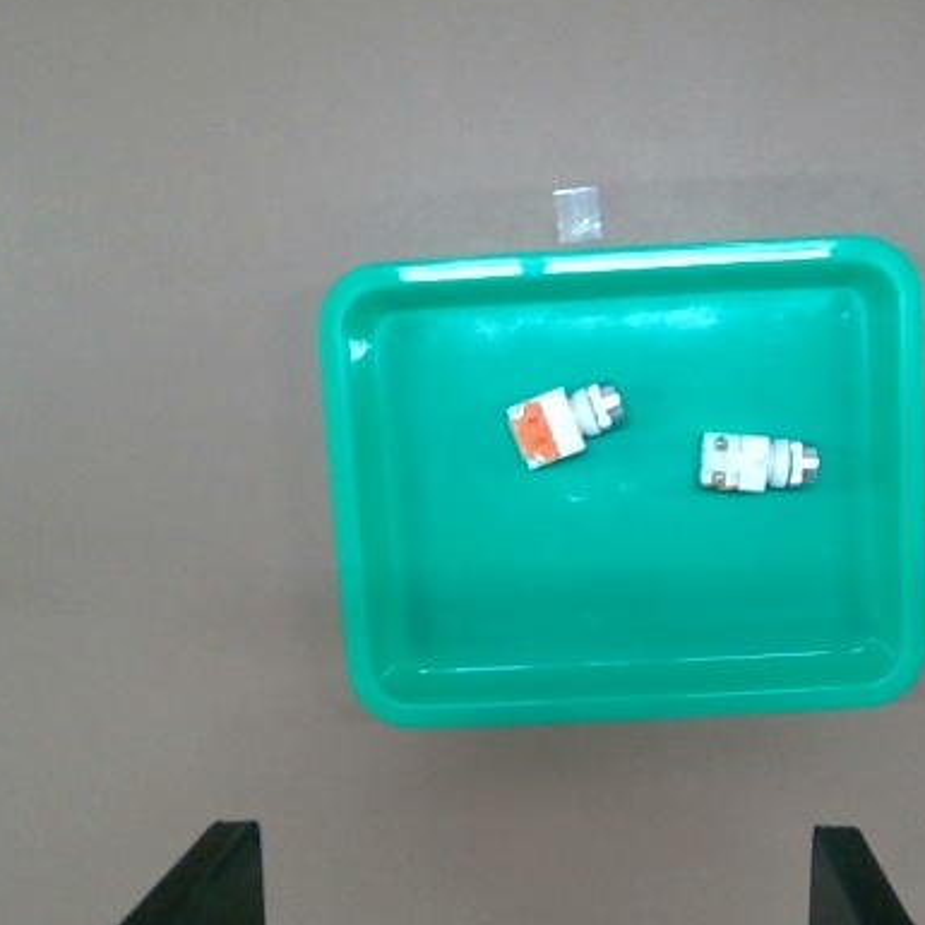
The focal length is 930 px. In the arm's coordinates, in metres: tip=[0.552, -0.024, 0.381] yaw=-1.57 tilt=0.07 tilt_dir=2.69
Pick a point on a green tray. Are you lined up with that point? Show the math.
Green tray: pixel (577, 589)
Spot straight below the gripper: (601, 501)
Gap right in the picture: about -0.015 m
Gap up in the picture: about -0.052 m
Picture right, in the arm's axes = (cos(yaw), sin(yaw)) = (cos(-1.57), sin(-1.57)) = (0.001, -1.000)
Picture up, in the arm's axes = (-sin(yaw), cos(yaw)) = (1.000, 0.001)
Move = gap right * picture right + gap up * picture up = -0.015 * (0.001, -1.000) + (-0.052) * (1.000, 0.001) = (-0.052, 0.015) m
Target = tip + move = (0.552, -0.024) + (-0.052, 0.015) = (0.500, -0.009) m
Distance to move = sqrt((-0.052)^2 + 0.015^2) = 0.054 m
Lined up (within 0.02 m)? 0.054 >= 0.02, so no
